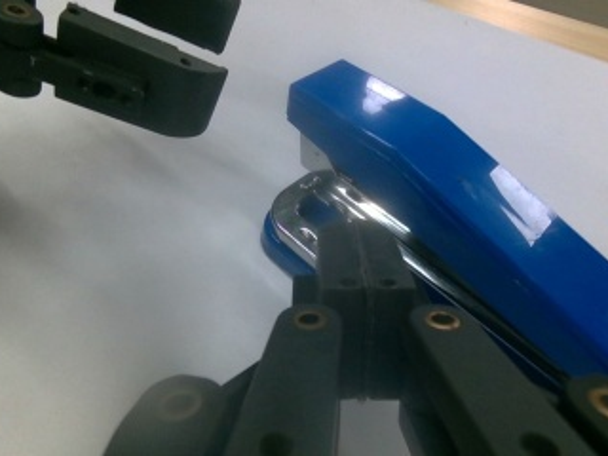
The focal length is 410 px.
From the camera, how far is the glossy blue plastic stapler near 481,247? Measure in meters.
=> 0.095 m
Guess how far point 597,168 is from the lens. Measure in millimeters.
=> 174 mm
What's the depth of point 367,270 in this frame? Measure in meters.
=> 0.079 m
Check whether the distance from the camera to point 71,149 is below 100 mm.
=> no
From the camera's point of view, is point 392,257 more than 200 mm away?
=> no
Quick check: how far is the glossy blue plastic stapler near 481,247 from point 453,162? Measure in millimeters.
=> 23 mm
